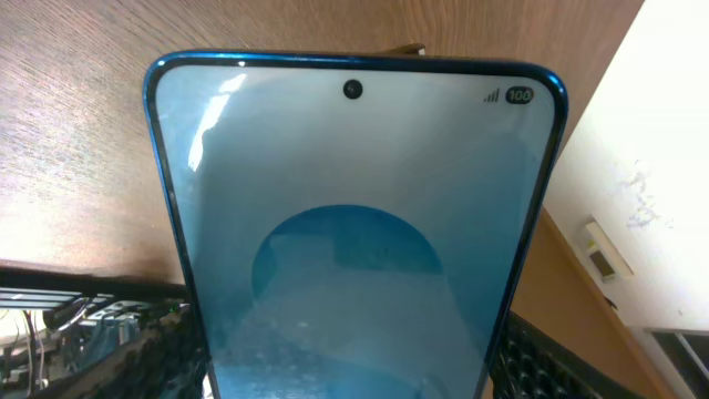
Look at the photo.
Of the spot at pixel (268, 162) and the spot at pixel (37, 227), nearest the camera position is the spot at pixel (268, 162).
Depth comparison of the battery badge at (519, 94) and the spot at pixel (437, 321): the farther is the spot at pixel (437, 321).
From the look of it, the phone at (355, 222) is 0.075 m from the camera.
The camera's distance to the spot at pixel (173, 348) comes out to 0.076 m.
